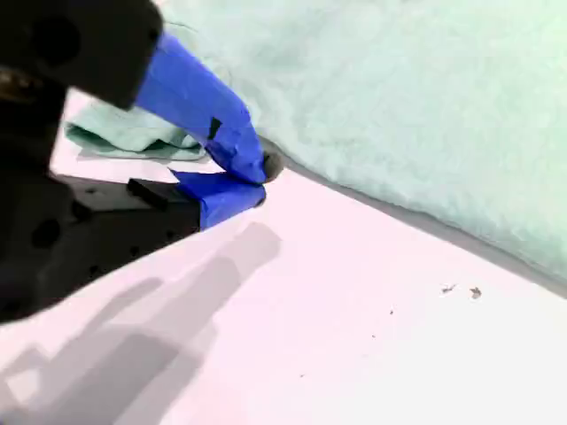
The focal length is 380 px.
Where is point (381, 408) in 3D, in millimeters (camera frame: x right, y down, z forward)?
(21, 61, 106)

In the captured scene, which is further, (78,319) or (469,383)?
(78,319)

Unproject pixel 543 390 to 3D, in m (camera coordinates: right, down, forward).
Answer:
(0.059, 0.050, 0.096)

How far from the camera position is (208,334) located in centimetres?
13.1

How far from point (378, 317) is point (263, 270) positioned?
45 millimetres

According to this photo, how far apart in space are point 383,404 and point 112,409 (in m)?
0.084

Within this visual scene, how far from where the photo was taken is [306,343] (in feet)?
0.394

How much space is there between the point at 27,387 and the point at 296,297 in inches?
3.89

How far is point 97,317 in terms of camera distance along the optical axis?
0.146m

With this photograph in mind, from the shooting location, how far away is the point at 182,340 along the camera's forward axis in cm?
13.3

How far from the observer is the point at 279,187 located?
164mm

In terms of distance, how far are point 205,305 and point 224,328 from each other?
0.013 meters

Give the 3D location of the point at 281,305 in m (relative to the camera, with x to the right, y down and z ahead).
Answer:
(-0.007, 0.038, 0.130)

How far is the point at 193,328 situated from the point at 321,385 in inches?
1.95

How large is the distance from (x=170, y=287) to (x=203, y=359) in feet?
0.109

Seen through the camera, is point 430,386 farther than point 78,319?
No

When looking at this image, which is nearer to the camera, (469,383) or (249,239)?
(469,383)

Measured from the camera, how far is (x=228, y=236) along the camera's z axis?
154 mm

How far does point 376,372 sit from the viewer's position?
109mm

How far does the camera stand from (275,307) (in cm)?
13.0

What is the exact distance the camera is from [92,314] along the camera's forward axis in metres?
0.147
